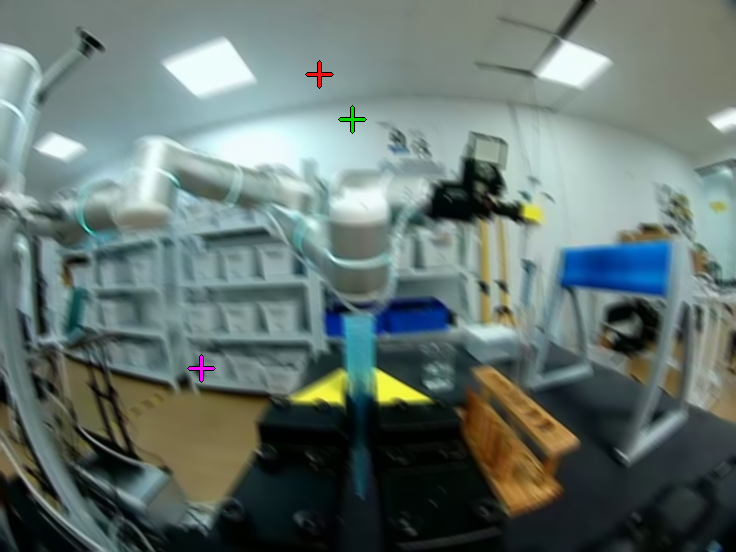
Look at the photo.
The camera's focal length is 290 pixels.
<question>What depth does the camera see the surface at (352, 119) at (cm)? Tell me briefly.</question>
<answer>Roughly 250 centimeters from the viewpoint.</answer>
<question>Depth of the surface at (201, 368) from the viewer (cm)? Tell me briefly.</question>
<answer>Estimated at 234 centimeters.</answer>
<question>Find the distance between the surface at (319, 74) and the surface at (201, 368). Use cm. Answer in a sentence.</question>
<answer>They're about 285 centimeters apart.</answer>
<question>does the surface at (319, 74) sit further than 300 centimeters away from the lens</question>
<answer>no</answer>
